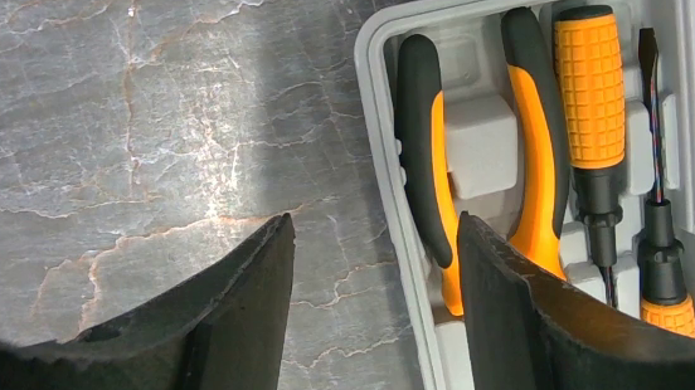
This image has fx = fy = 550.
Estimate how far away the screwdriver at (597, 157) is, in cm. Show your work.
Physical span: about 1.8 cm
Edge pixels: (572, 161), (624, 153)
Apparent span = sqrt((624 - 572)^2 + (161 - 153)^2) = 53 px
Depth = focal length * physical span / apparent span = 550 * 1.8 / 53 = 18.7 cm
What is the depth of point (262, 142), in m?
0.20
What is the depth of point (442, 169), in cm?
18.5
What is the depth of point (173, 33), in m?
0.18
